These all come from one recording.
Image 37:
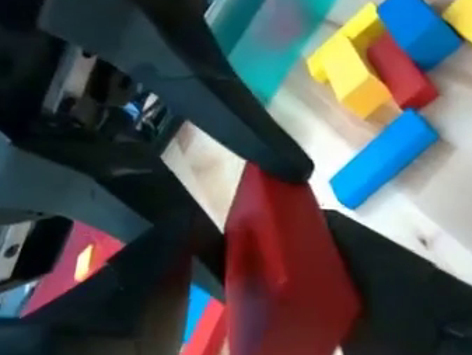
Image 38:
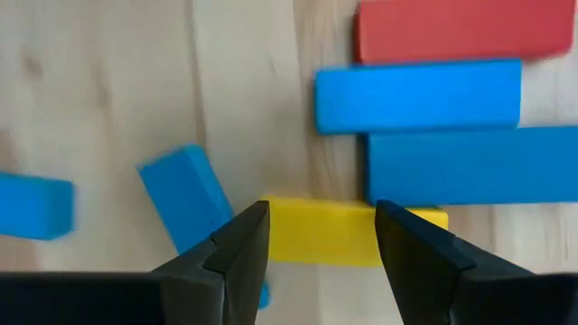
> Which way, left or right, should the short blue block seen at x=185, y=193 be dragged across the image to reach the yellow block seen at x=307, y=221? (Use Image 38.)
right
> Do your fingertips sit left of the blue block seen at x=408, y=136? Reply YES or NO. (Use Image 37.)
YES
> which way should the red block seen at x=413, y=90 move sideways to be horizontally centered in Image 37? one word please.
left
